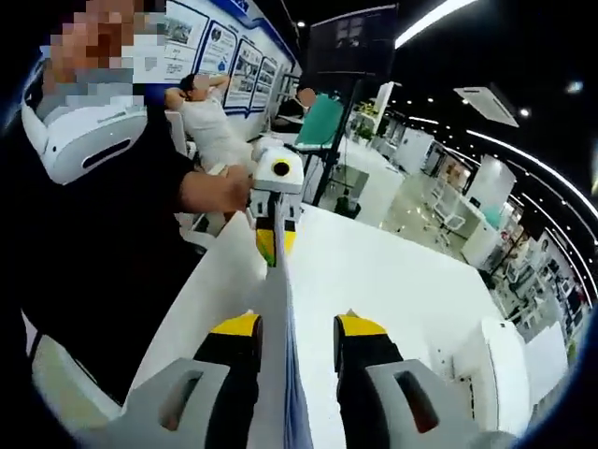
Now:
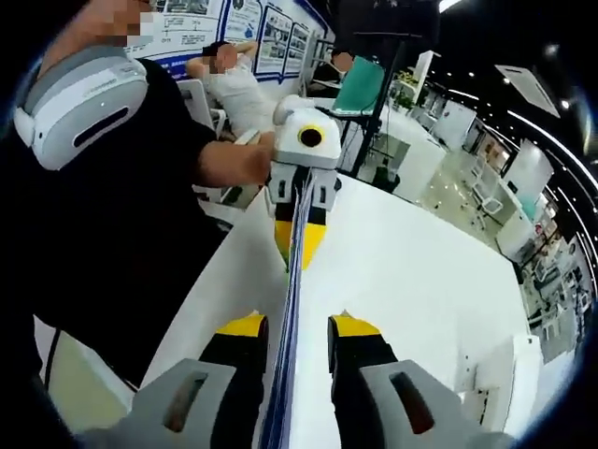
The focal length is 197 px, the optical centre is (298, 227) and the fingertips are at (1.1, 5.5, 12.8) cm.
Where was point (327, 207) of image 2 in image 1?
[295, 220]
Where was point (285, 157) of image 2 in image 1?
[261, 185]
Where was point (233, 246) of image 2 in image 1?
[212, 262]
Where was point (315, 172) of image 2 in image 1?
[285, 195]
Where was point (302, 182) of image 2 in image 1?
[272, 206]
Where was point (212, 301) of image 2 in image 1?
[198, 308]
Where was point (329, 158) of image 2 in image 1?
[295, 184]
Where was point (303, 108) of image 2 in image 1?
[274, 147]
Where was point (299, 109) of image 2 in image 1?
[272, 147]
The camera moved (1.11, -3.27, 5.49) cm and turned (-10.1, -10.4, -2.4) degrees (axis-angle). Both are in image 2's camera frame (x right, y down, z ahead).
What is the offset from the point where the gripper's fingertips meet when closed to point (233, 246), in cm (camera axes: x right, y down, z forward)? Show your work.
In image 1: (212, 262)
Lens distortion: too large to triangulate
Estimated depth ≈ 35.2 cm
Right of the camera ≈ -12.1 cm
Down from the camera ≈ 3.5 cm
From the fingertips = (right, down, depth) − fingertips = (-12.1, 3.5, 35.2) − (1.1, 5.5, 12.8) = (-13.2, -2.0, 22.4) cm
Would closing now pinch that exact spot? no
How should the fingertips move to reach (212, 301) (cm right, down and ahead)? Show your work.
In image 1: (198, 308)
Lens distortion: too large to triangulate
Estimated depth ≈ 27.6 cm
Right of the camera ≈ -13.6 cm
Down from the camera ≈ 11.7 cm
From the fingertips = (right, down, depth) − fingertips = (-13.6, 11.7, 27.6) − (1.1, 5.5, 12.8) = (-14.7, 6.2, 14.8) cm
Would closing now pinch that exact spot? no
